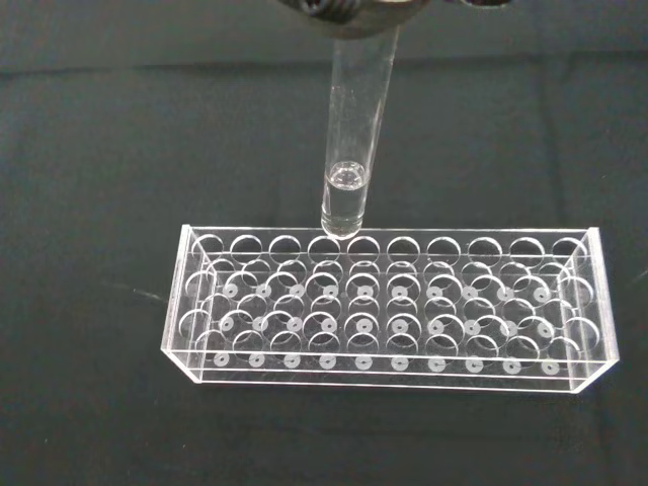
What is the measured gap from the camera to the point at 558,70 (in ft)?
1.664

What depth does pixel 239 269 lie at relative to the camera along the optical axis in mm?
439

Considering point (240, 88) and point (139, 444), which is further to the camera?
point (240, 88)

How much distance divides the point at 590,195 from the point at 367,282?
177 mm

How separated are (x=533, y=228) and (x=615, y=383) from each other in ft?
0.384

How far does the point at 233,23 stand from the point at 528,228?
316 millimetres

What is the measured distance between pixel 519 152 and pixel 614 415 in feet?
0.657

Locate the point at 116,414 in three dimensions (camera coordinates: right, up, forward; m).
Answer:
(-0.138, -0.112, 0.409)

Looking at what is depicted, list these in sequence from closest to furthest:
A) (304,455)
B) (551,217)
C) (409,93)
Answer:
(304,455), (551,217), (409,93)

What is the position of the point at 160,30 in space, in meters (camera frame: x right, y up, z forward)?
(-0.150, 0.192, 0.561)

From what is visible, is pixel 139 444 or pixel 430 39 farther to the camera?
pixel 430 39

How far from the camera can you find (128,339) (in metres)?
0.432

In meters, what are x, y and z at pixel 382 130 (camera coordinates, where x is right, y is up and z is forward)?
(0.044, 0.091, 0.495)

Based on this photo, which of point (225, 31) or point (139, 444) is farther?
point (225, 31)

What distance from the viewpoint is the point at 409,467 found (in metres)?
0.380

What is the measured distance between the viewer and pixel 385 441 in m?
0.388

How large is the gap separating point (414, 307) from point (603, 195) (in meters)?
0.165

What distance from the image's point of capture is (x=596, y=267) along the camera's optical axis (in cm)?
37.2

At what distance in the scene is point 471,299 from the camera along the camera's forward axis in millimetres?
422

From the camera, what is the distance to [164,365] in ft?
1.387

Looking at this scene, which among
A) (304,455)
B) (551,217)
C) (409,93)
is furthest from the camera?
(409,93)

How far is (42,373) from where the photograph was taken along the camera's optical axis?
42.6 centimetres

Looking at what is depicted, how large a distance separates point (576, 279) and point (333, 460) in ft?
0.627
